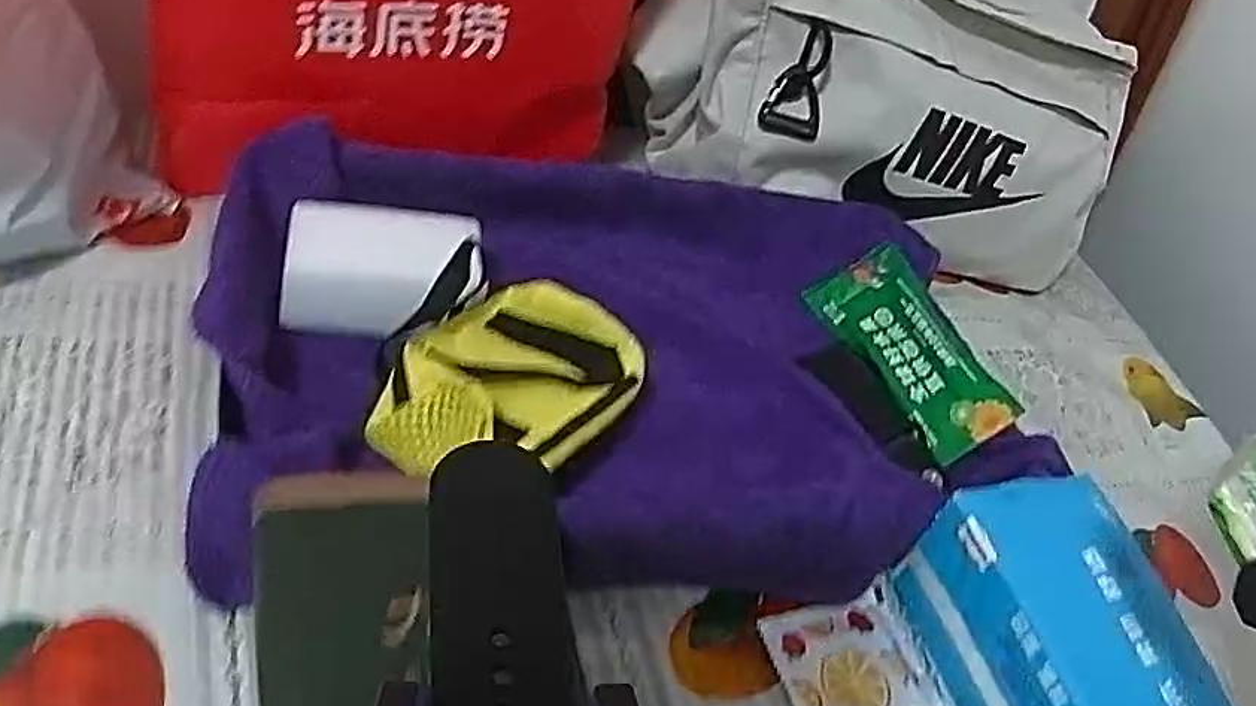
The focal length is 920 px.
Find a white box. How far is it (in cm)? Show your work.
Position in the image: (367, 263)
Endpoints: (283, 267), (485, 288)
Span in pixels = √((485 - 283)² + (288 - 267)²) = 203 px
Actual span ≈ 8.0 cm
Depth = focal length × actual span / span in pixels = 920 × 8.0 / 203 = 36.3 cm
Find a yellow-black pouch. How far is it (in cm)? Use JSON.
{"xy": [518, 366], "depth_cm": 33.0}
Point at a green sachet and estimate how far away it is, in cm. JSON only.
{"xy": [912, 354], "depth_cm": 40.4}
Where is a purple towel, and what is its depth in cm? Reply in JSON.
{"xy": [667, 397], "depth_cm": 37.7}
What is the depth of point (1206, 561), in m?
0.386
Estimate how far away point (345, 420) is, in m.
0.335
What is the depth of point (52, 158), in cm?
33.9
